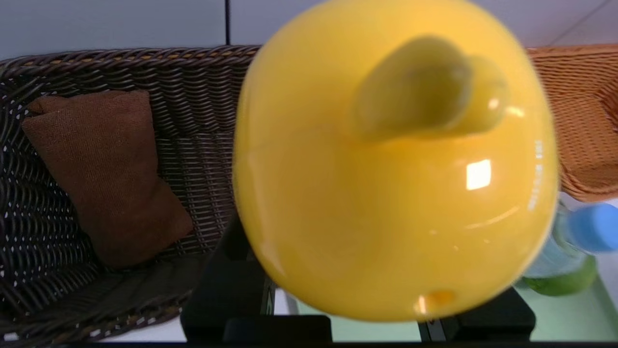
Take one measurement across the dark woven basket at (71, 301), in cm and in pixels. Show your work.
Real size ≈ 20.5 cm
Opposite edges: (128, 50), (128, 330)
Apparent size = 330 - 50 = 280 px
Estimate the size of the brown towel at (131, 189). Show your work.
Real size ≈ 13.3 cm
Opposite edges: (76, 96), (166, 247)
Apparent size = √((166 - 76)² + (247 - 96)²) = 176 px
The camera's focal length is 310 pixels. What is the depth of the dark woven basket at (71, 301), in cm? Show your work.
Distance from the camera = focal length × real size / apparent size = 310 × 20.5 / 280 = 22.7 cm
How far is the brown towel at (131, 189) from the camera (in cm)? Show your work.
Distance from the camera = focal length × real size / apparent size = 310 × 13.3 / 176 = 23.4 cm
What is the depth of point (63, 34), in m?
0.224
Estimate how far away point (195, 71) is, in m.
0.264
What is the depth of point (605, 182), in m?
0.373
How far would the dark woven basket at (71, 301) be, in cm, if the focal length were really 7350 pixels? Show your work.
Distance from the camera = focal length × real size / apparent size = 7350 × 20.5 / 280 = 538.1 cm
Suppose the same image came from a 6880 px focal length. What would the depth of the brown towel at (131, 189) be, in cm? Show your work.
Distance from the camera = focal length × real size / apparent size = 6880 × 13.3 / 176 = 519.9 cm
